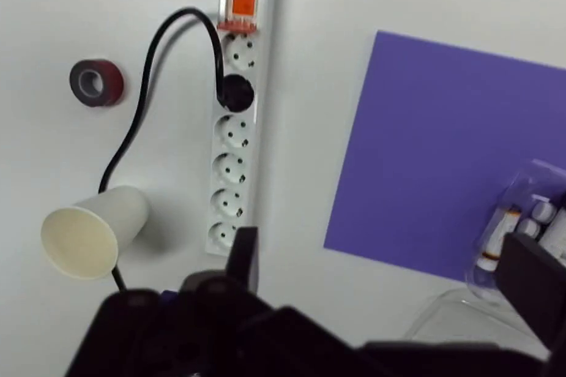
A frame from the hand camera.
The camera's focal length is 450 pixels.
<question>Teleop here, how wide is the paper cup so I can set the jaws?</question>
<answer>Around 3.2 in.</answer>
